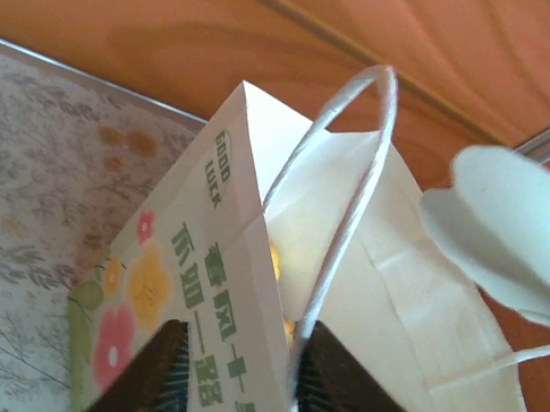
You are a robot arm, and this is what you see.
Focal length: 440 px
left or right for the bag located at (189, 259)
Left
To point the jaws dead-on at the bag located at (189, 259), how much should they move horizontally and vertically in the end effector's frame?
0.9 inches left, 2.0 inches down
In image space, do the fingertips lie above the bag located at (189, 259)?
No
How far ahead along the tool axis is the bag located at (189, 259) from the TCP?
4.0 inches
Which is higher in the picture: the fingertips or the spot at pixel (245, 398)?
The fingertips
